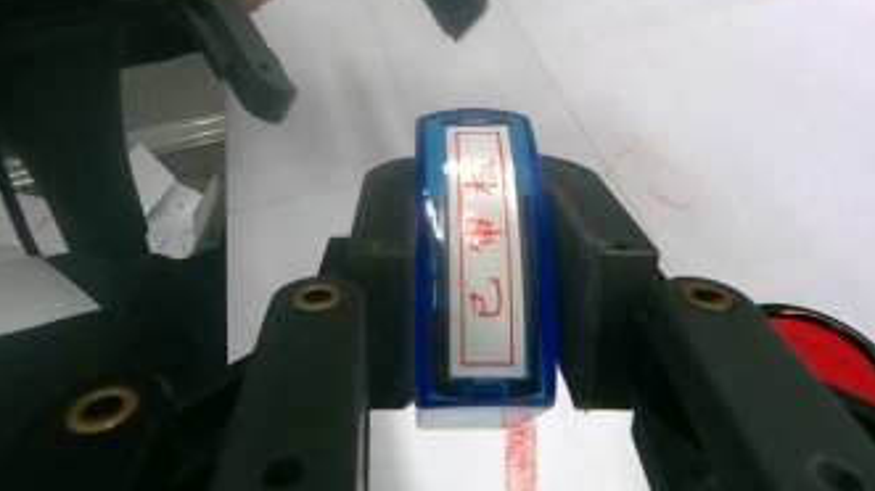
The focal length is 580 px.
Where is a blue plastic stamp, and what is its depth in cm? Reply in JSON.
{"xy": [485, 326], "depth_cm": 7.9}
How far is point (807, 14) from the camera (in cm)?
38.0
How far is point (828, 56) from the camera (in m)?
0.351
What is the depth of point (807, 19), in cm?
37.7
